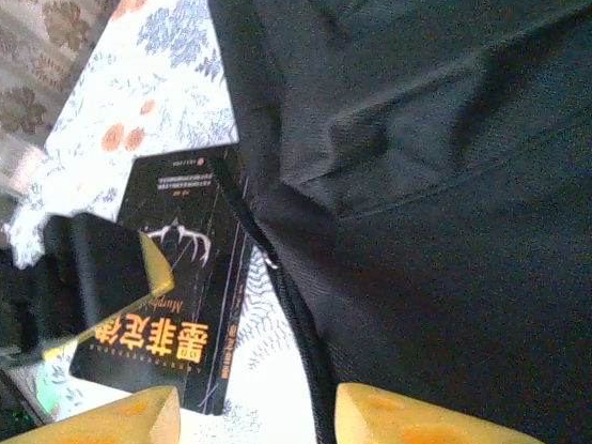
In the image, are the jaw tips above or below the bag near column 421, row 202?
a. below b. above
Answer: a
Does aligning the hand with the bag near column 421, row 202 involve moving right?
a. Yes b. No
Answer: a
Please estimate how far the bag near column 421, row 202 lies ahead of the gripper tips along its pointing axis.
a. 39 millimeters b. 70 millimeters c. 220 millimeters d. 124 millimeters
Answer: b
